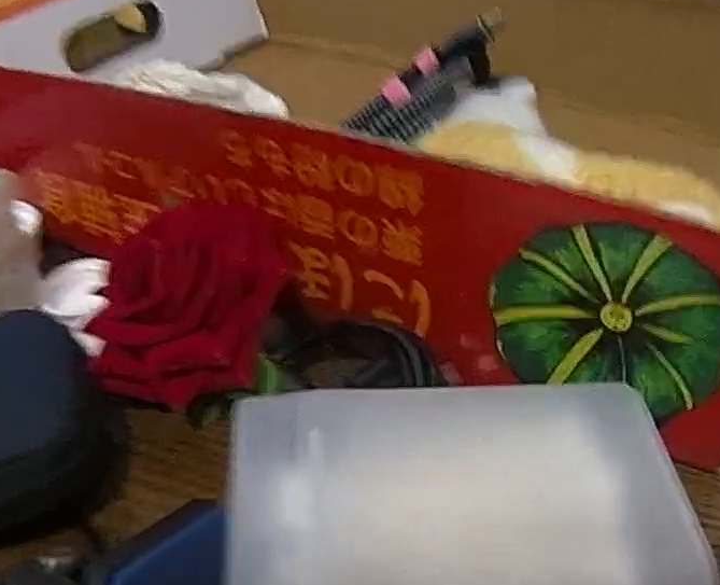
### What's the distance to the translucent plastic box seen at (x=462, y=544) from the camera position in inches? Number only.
4.5

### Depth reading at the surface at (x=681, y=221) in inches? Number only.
6.1

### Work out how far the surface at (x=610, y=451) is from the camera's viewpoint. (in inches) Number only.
5.1

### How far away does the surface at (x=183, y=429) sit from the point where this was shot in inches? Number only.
8.2

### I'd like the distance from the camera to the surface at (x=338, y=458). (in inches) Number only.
5.1

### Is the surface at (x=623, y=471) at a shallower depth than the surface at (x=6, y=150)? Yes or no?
yes

